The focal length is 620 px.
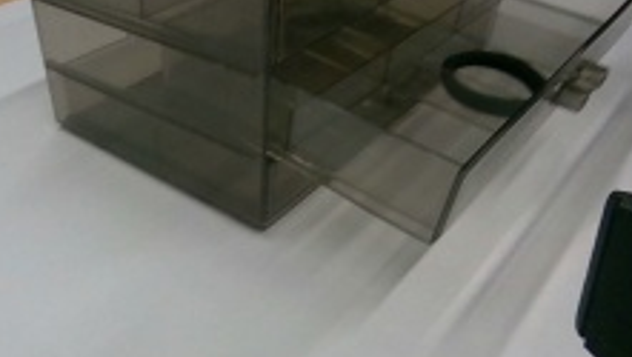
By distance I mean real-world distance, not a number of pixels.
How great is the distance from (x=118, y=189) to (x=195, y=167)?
4.2cm

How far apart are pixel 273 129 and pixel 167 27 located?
0.181ft

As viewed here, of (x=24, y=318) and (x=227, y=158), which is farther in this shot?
(x=227, y=158)

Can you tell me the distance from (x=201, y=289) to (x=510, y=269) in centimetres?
12.0

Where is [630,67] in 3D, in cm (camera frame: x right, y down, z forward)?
(18.7, -6.6, 41.0)

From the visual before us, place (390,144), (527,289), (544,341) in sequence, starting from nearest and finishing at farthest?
(390,144) → (544,341) → (527,289)

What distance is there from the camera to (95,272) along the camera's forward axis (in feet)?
0.753

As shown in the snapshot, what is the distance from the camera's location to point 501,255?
0.849 ft

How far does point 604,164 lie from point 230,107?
0.627 feet

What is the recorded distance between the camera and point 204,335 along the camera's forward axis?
8.25 inches

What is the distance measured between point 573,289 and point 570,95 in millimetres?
80

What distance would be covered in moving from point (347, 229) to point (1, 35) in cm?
28.8

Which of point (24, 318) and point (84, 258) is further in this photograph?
point (84, 258)

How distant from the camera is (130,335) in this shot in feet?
0.677

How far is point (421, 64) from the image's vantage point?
32.8 cm

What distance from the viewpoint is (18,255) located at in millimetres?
233

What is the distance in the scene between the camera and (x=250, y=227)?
10.21 inches

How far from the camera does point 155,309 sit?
217 millimetres

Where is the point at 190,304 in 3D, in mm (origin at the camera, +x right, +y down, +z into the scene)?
(-46, 46, 220)

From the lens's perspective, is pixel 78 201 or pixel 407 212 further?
pixel 78 201

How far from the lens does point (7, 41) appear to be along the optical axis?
39.3cm

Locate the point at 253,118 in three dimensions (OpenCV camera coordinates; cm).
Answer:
(-2.4, -2.2, 22.8)

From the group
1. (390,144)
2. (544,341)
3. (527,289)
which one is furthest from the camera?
(527,289)
